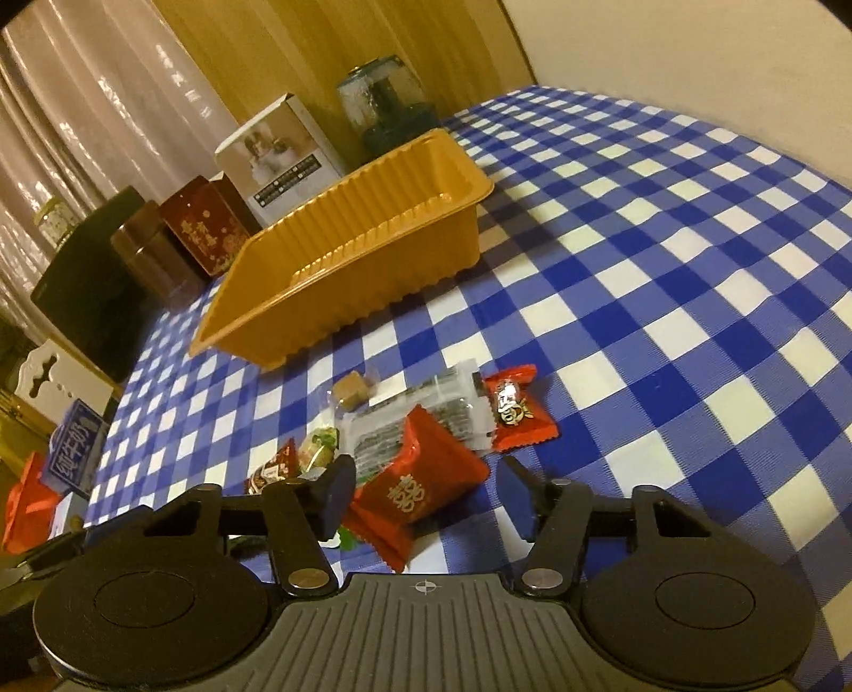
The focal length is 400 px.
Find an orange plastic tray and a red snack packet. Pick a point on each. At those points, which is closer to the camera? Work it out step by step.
Orange plastic tray: pixel (392, 200), depth ≈ 41.2 cm
Red snack packet: pixel (525, 421), depth ≈ 18.4 cm
Compare the depths: 18.4 < 41.2
Closer: red snack packet
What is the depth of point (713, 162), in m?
0.249
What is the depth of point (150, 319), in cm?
79.0
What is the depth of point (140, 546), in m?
0.055
